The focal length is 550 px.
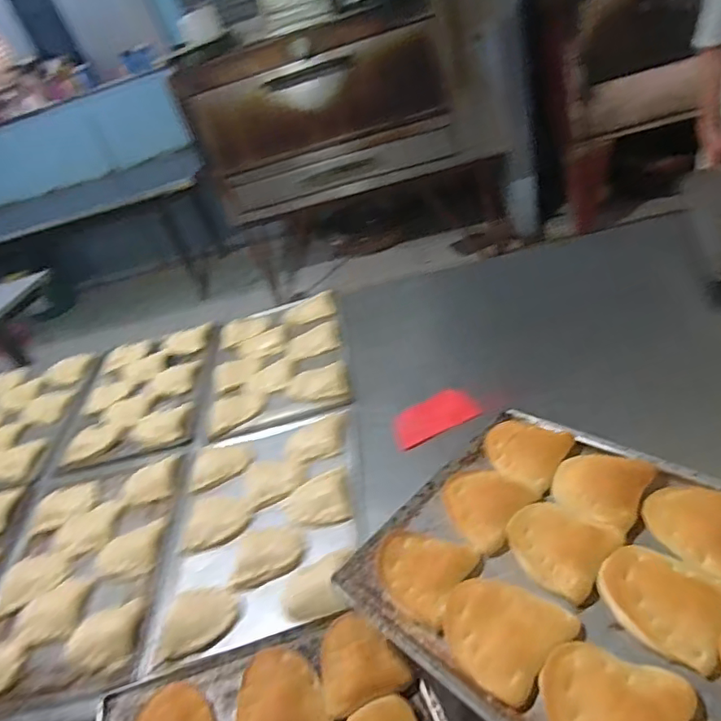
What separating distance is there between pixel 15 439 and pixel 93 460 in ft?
1.018

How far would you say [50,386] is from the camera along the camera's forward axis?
4.720 feet

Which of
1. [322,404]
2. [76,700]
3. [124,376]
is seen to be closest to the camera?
[76,700]

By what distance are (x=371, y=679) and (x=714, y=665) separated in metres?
0.319

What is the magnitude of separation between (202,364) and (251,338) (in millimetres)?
137

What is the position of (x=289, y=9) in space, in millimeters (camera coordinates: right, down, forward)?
(-324, -1600, 2507)

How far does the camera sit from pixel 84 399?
139.4cm

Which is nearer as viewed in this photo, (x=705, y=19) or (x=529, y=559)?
(x=529, y=559)

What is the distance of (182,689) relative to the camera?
55.8cm

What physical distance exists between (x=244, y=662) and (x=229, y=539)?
0.336m

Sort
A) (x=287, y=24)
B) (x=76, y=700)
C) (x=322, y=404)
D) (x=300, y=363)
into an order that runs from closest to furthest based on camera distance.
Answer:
(x=76, y=700) < (x=322, y=404) < (x=300, y=363) < (x=287, y=24)

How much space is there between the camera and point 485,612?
496 millimetres

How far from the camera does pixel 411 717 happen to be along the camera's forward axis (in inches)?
21.02

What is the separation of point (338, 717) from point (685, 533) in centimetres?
38.1

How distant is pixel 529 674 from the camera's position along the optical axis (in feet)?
1.479

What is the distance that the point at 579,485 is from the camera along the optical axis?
0.580 meters

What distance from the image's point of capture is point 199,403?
1.260m

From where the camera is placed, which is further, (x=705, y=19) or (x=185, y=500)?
(x=705, y=19)

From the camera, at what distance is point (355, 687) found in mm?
572

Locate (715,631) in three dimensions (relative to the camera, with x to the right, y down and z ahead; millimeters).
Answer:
(285, 218, 441)

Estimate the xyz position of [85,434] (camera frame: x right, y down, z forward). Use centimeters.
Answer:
(-62.7, 16.8, 125.2)

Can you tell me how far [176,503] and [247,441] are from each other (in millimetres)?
176

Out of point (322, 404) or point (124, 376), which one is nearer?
point (322, 404)
